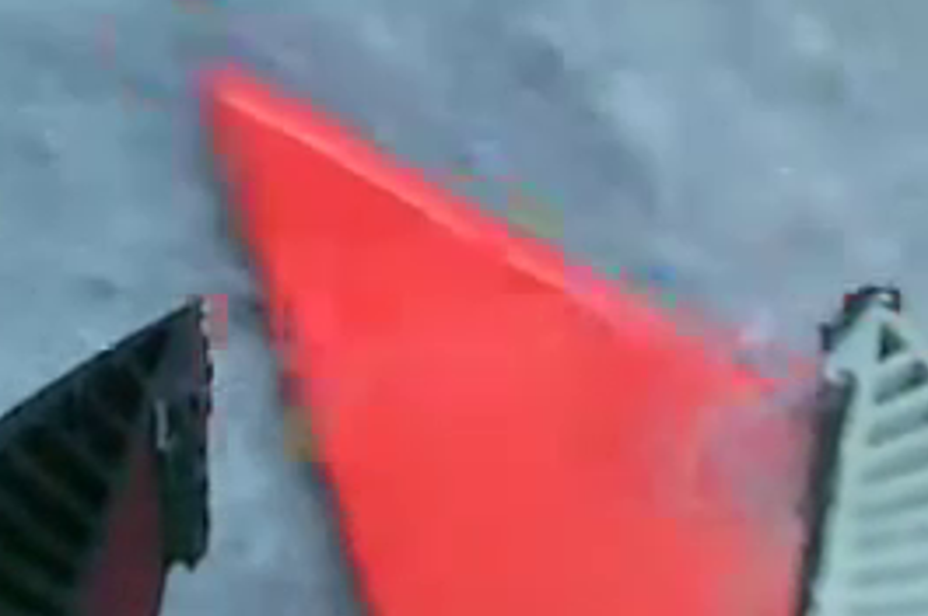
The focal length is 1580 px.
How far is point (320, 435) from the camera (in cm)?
14.3
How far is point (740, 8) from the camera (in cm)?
14.0
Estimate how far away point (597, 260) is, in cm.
14.4
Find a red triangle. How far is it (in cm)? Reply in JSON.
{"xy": [513, 421], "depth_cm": 13.9}
